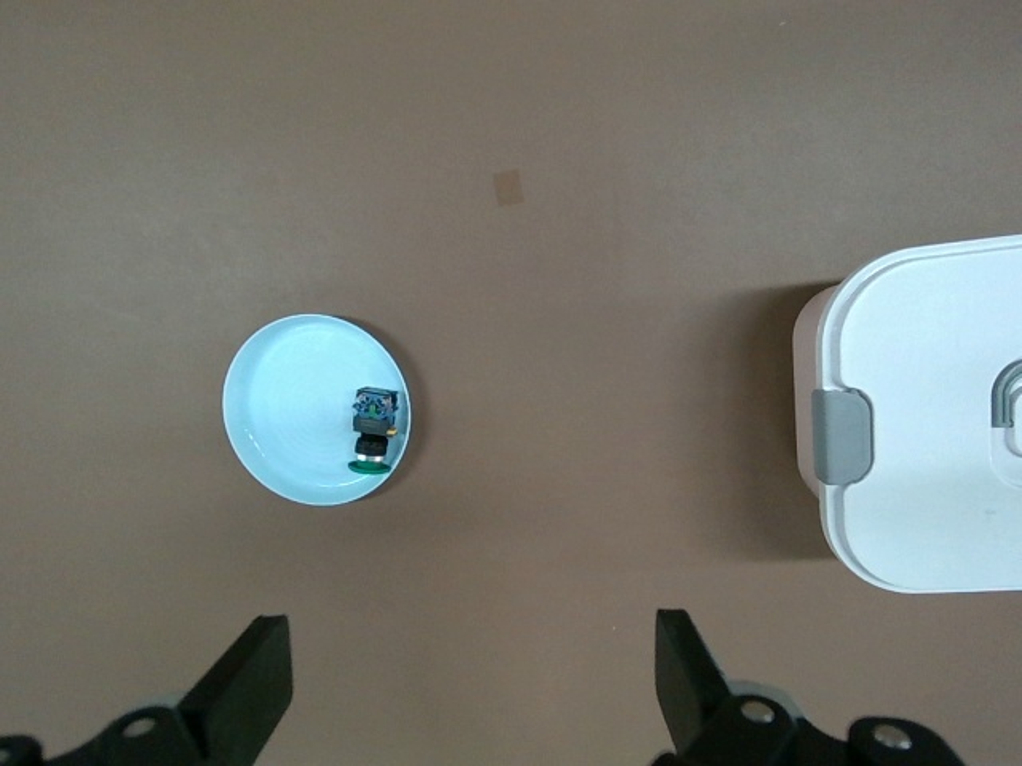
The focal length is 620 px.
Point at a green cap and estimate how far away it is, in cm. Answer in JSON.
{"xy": [374, 430], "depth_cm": 57.2}
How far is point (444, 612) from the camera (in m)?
0.622
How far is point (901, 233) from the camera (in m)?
0.529
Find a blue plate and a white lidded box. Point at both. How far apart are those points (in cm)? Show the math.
Blue plate: at (288, 399), depth ≈ 59.9 cm
White lidded box: at (934, 414), depth ≈ 40.5 cm
Offset in the image plane ≈ 49.8 cm
Depth offset = 59.9 - 40.5 = 19.4 cm
Distance = √(offset in the image plane² + depth offset²) = √(49.8² + 19.4²) = 53.4 cm
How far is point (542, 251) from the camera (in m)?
0.560
